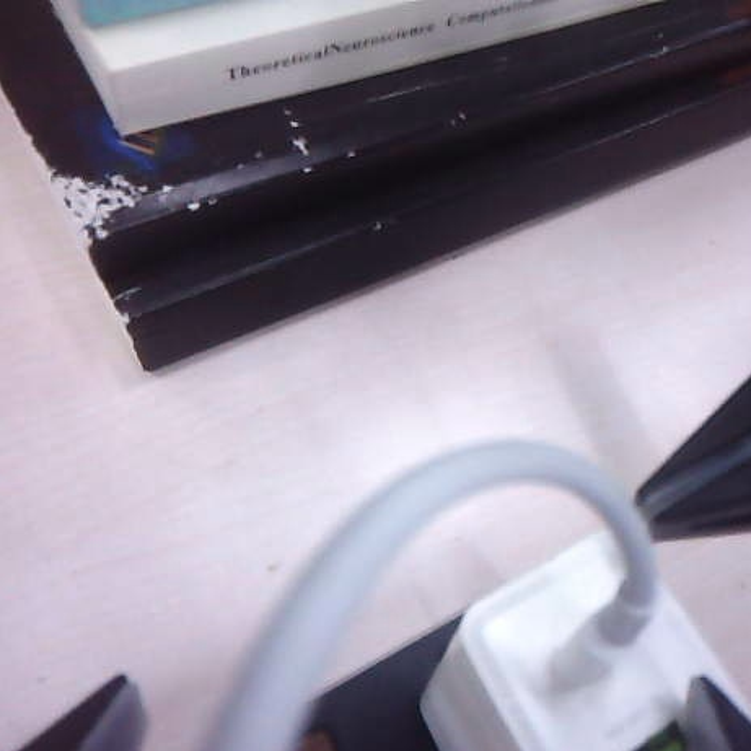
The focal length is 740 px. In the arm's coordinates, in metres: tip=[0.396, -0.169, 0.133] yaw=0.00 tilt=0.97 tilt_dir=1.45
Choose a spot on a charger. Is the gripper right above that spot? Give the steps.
Charger: at (575, 685)
Going straight down, the gripper lands at: (375, 717)
Gap right in the image ≈ 0.024 m
Gap up in the image ≈ 0.002 m
Image right, in the arm's axes = (cos(yaw), sin(yaw)) = (cos(0.00), sin(0.00)) = (1.000, 0.000)
Image up, in the arm's axes = (-sin(yaw), cos(yaw)) = (0.000, 1.000)
Move = gap right · image right + gap up · image up = 0.024 · (1.000, 0.000) + 0.002 · (0.000, 1.000) = (0.024, 0.002) m
Goal = tip + move = (0.396, -0.169) + (0.024, 0.002) = (0.420, -0.167) m
Distance to move = √(0.024² + 0.002²) = 0.024 m
Lined up (within 0.02 m)? 0.024 ≥ 0.02, so no
